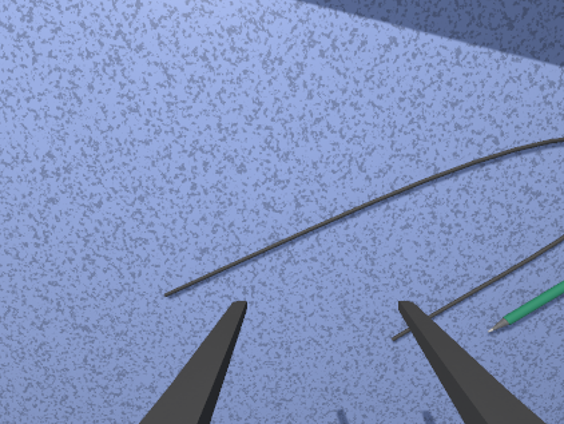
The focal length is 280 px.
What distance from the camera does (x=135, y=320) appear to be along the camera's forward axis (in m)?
0.273

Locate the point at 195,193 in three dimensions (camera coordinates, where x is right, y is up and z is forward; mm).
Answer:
(-73, 16, 245)

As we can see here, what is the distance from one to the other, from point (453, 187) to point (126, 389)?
1.218 feet

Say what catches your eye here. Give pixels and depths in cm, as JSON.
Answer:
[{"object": "pen", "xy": [539, 301], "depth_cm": 24.5}]

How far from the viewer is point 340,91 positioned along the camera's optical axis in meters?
0.223

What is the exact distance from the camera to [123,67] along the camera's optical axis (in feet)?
0.743

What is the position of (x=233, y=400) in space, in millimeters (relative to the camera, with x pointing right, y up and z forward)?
(-50, -196, 289)

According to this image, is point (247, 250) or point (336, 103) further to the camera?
point (247, 250)

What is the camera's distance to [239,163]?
23.8 cm

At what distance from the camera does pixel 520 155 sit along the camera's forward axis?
226 mm

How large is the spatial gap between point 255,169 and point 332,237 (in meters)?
0.089

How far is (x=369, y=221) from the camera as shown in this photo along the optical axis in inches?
9.59

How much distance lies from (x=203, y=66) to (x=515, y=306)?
0.352 m

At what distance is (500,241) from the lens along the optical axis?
0.795 ft

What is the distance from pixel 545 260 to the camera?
24.4 centimetres

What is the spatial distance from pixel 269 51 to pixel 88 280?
0.254 metres
